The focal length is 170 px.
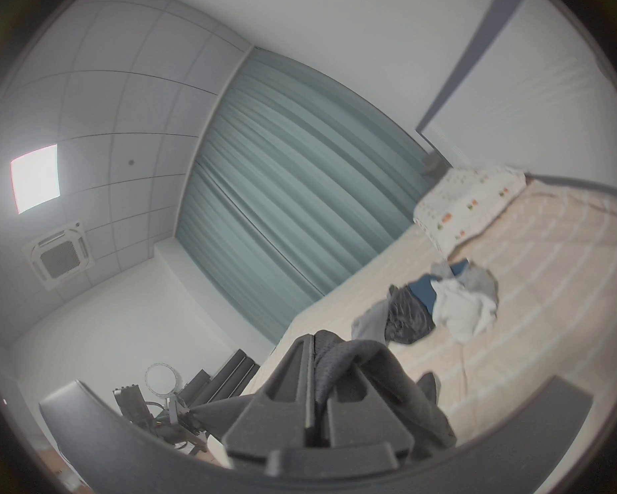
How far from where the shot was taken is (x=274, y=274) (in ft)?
6.907

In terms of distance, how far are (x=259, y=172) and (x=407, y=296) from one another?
177.8cm

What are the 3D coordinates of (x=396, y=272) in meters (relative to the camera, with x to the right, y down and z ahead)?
(0.444, 0.129, 0.800)

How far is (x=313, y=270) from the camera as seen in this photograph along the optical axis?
6.094 ft

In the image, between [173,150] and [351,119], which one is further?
[173,150]

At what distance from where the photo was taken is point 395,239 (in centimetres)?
142.2

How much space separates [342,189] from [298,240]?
693mm

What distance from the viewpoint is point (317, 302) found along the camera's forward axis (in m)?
1.606

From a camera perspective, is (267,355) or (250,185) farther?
(267,355)

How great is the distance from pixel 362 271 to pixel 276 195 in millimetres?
1128

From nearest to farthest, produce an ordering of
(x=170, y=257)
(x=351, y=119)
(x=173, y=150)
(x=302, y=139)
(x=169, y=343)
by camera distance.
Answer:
(x=351, y=119), (x=302, y=139), (x=173, y=150), (x=169, y=343), (x=170, y=257)

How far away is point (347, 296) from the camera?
43.70 inches

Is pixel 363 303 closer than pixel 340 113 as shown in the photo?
Yes

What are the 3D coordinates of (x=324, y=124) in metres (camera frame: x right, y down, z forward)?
(0.140, -1.091, 1.328)

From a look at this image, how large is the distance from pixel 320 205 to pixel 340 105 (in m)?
0.937

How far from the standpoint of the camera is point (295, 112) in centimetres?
137.5

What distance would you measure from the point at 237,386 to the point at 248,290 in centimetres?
149.4

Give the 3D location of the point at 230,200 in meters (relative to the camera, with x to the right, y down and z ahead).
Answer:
(-0.978, -0.583, 1.997)

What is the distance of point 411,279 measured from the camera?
0.638 m

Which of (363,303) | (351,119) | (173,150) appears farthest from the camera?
(173,150)

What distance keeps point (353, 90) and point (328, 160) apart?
2.170 feet

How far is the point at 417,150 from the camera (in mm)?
1128

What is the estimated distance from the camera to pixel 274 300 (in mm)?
2275
